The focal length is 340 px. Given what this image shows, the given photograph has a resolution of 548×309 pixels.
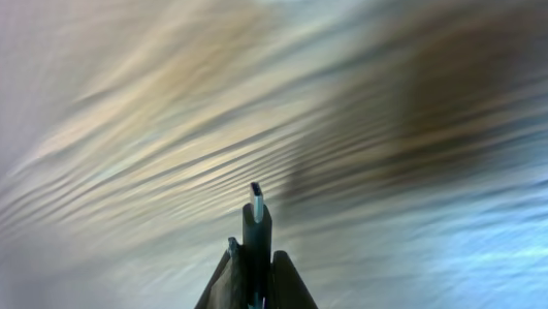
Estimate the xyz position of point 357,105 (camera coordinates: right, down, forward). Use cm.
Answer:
(2.2, -1.3, 9.0)

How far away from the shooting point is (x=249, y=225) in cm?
9.4

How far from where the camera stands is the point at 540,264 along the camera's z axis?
0.280 ft

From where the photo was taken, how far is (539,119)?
0.07m

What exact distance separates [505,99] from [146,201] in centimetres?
13.6

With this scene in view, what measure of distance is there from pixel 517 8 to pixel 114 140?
14.2 cm

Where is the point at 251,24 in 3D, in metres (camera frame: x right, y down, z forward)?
(-0.006, -0.037, 0.094)

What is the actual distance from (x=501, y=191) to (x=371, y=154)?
1.26 inches

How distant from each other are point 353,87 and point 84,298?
23.3cm

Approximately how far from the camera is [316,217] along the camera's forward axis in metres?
0.11

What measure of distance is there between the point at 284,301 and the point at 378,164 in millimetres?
47

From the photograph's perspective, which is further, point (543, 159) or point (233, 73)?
point (233, 73)

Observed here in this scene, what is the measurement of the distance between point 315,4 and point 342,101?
2.6 centimetres

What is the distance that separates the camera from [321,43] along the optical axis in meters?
0.09

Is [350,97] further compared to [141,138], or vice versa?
[141,138]

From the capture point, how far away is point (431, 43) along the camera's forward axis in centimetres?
7.6

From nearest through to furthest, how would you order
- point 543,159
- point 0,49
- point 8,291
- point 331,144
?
point 543,159, point 331,144, point 0,49, point 8,291

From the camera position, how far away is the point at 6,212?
0.751 ft

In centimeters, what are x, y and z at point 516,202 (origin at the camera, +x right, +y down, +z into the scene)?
(5.9, 1.1, 8.2)

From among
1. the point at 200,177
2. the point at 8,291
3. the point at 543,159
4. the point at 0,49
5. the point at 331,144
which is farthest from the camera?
the point at 8,291

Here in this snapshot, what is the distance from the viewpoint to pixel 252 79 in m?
0.10

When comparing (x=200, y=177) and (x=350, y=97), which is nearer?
(x=350, y=97)

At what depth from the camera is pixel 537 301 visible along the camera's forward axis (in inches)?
3.52
